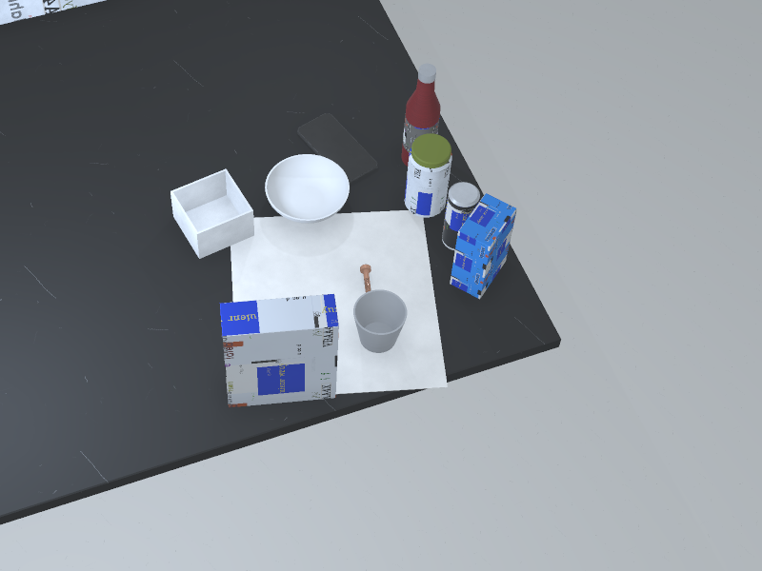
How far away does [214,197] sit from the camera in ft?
8.008

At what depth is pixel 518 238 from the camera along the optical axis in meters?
3.360

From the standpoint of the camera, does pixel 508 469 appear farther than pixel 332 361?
Yes

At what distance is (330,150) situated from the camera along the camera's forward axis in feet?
8.259

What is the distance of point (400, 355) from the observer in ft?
7.512

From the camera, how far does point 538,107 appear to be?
360.0 centimetres

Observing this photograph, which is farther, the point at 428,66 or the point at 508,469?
the point at 508,469

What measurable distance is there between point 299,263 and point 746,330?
1321mm

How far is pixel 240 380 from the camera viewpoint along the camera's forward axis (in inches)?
84.70

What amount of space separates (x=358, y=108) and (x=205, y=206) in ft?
1.191

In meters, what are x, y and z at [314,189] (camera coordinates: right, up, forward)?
(-0.118, 0.170, 2.469)

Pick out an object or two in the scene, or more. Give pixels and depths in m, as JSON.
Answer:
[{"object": "bowl", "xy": [307, 188], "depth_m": 2.470}, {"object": "cup", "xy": [379, 319], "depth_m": 2.314}]

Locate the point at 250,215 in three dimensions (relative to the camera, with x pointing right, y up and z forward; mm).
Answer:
(-223, 119, 2358)

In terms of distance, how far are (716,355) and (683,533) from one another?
46.5cm

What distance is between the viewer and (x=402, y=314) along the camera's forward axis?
7.421 ft

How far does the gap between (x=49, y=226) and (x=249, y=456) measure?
812 mm

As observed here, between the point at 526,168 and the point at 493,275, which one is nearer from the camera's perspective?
the point at 493,275

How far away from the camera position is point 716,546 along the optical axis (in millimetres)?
2931
